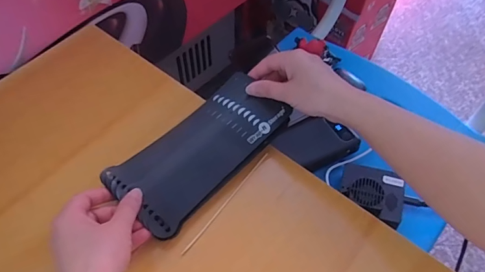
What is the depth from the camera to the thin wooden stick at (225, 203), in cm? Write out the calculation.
Edges: (268, 153), (181, 255)
True size across the view ≈ 14.0 cm
Apparent size = √((268 − 181)² + (255 − 153)²) = 134 px
Focal length ≈ 370 px
Distance from the camera = focal length × true size / apparent size = 370 × 14.0 / 134 = 38.7 cm
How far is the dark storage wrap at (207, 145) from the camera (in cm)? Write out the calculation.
Edges: (284, 103), (152, 235)
True size across the view ≈ 20.6 cm
Apparent size = √((284 − 152)² + (235 − 103)²) = 187 px
Distance from the camera = focal length × true size / apparent size = 370 × 20.6 / 187 = 40.8 cm
